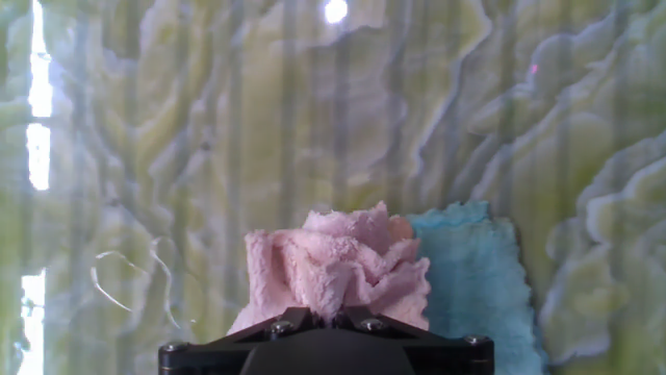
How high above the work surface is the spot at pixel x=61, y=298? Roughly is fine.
0 cm.
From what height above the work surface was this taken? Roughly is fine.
35 cm.
